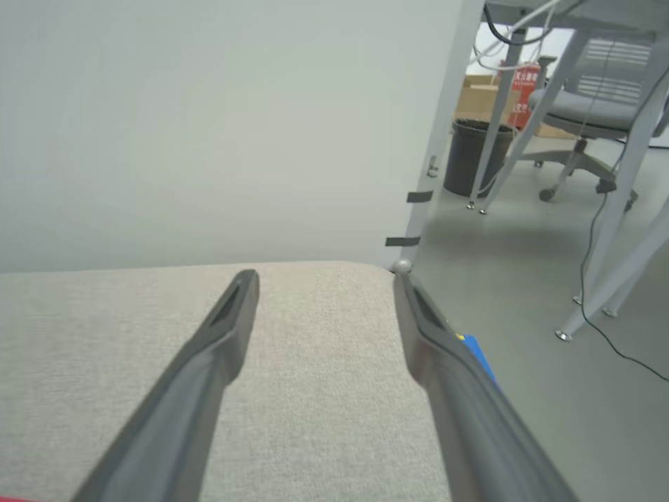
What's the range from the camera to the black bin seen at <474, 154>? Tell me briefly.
Estimated at 1.667 m.
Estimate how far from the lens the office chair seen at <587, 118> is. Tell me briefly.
It's about 1.647 m away.
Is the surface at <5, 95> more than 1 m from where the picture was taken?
Nope
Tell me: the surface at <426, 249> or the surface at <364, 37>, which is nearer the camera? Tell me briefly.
the surface at <364, 37>
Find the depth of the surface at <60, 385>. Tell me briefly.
Looks like 0.245 m.
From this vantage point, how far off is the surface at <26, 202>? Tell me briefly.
It's about 0.493 m away.
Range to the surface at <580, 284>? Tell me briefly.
About 1.200 m.
